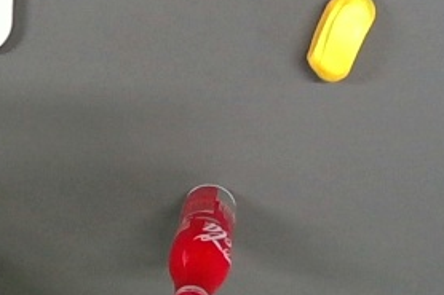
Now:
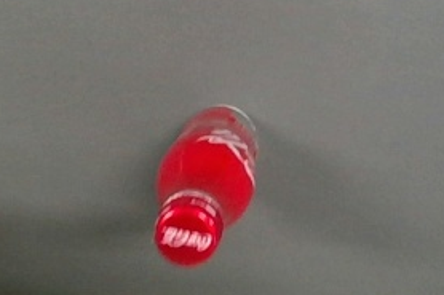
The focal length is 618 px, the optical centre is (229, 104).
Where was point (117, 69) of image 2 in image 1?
[136, 160]
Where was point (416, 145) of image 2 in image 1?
[345, 210]
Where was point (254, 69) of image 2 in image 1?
[232, 160]
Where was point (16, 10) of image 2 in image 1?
[63, 121]
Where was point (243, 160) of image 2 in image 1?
[223, 249]
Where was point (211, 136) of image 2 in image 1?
[202, 234]
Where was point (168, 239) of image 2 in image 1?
out of view
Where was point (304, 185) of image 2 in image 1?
[267, 236]
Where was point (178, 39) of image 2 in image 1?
[178, 140]
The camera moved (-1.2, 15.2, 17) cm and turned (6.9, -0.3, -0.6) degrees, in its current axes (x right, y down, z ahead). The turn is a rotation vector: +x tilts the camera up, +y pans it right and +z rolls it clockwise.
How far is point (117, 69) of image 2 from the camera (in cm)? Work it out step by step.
In image 1: (136, 160)
Lens distortion: small
Without the rotation = (136, 160) rotated by (-6.9, 0.3, 0.6) degrees = (137, 235)
Parallax in y = 235 - 69 = 166 px
Pixels from centre = 235 - 104 = 131 px
Depth = (focal length × move down - pixels from centre × move ahead) / parallax = (618 × 15.2 - 131 × 17) / 166 = (9393.6 - 2227) / 166 = 7166.6 / 166 = 43.2 cm
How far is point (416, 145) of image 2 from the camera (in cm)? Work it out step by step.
In image 1: (345, 210)
Lens distortion: small
Without the rotation = (345, 210) rotated by (-6.9, 0.3, 0.6) degrees = (350, 290)
Parallax in y = 290 - 145 = 145 px
Pixels from centre = 290 - 104 = 186 px
Depth = (focal length × move down - pixels from centre × move ahead) / parallax = (618 × 15.2 - 186 × 17) / 145 = (9393.6 - 3162) / 145 = 6231.6 / 145 = 43.0 cm
